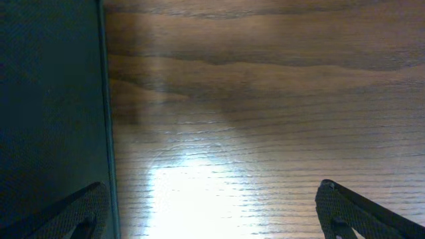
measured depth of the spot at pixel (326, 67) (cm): 12.5
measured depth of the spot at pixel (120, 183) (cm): 13.7
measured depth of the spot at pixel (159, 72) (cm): 12.9
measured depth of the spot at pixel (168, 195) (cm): 13.7
